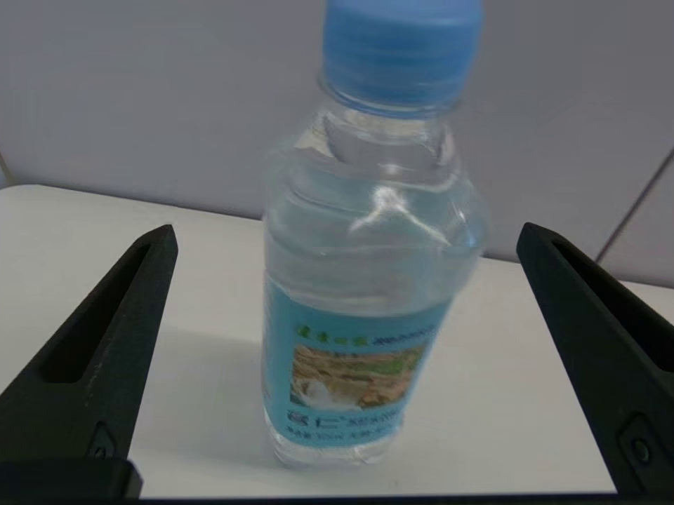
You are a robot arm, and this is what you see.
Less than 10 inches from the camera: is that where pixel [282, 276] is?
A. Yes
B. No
A.

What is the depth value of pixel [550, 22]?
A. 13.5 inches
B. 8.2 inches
B.

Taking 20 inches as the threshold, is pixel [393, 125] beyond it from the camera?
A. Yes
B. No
B.

